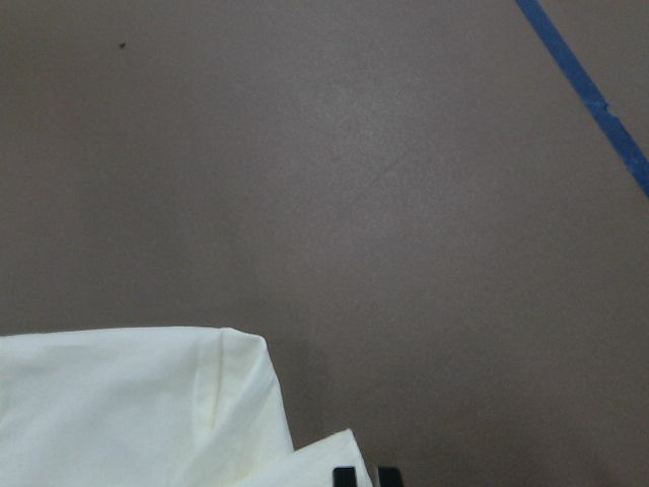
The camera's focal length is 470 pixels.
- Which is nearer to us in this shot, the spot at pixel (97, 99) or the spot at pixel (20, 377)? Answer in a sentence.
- The closer one is the spot at pixel (20, 377).
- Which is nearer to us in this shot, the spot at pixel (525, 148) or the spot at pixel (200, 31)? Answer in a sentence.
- The closer one is the spot at pixel (525, 148).
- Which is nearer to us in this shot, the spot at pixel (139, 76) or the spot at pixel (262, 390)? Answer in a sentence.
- The closer one is the spot at pixel (262, 390).
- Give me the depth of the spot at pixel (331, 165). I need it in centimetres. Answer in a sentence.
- Its depth is about 23.2 centimetres.
